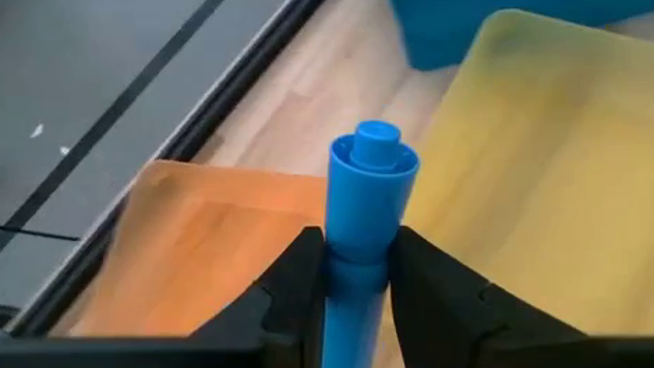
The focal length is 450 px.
Tell me how far it is between the spot at pixel column 529, row 187 and the spot at pixel column 494, row 276. (in cm)

That's roughly 7.8 cm.

Tell me how far it is between the spot at pixel column 462, row 10 and the blue marker near column 360, row 216. (in cm)

That's roughly 41.0 cm.

Tell me how far it is between the spot at pixel column 562, row 234 and the spot at pixel column 290, row 106. (in cm)

That's roughly 25.7 cm.

